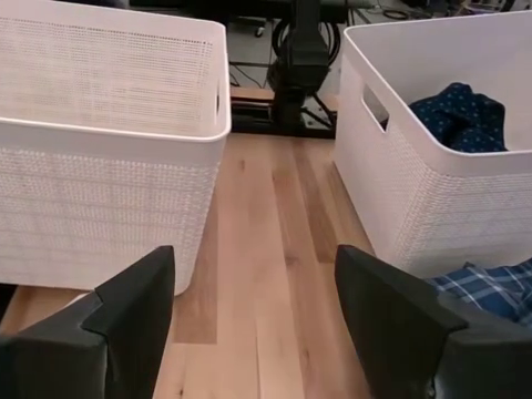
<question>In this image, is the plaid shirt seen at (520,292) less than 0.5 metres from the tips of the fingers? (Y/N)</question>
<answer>Y</answer>
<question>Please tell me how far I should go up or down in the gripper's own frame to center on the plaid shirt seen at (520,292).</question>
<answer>0.143 metres down</answer>
